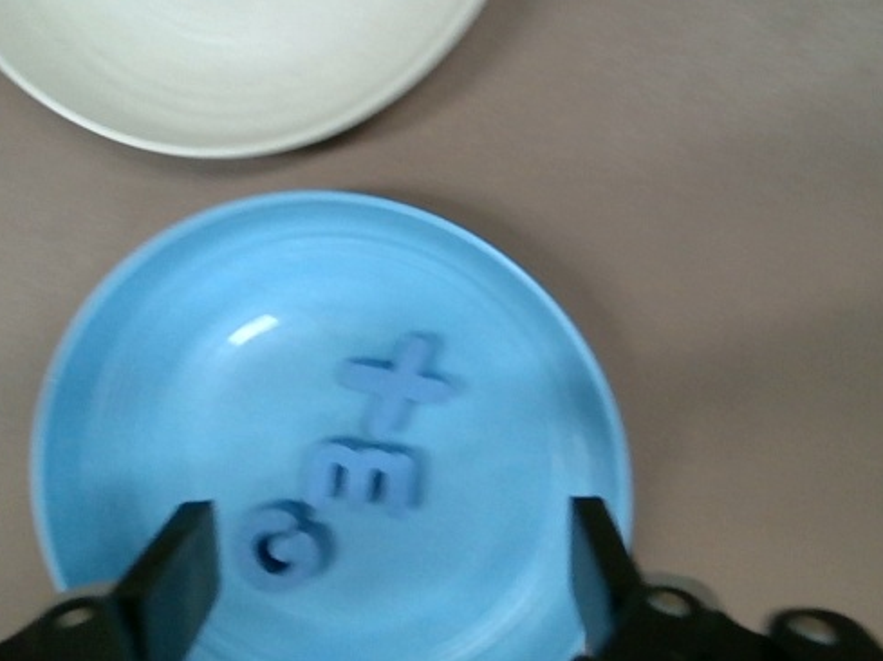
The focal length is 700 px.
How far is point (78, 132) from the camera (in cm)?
25.7
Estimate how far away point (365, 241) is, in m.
0.235
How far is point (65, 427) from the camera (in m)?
0.235
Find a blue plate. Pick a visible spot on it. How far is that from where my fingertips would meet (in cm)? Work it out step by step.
Where the fingertips would meet: pixel (395, 515), depth ≈ 16.4 cm
Blue plate: pixel (331, 365), depth ≈ 24.9 cm
Forward = object depth − fingertip depth = 24.9 − 16.4 = 8.5 cm
Right of the fingertips ≈ -2.8 cm
Down from the fingertips ≈ -2.2 cm
Total distance = √(forward² + right² + down²) = √(8.5² + (-2.8)² + (-2.2)²) = 9.2 cm
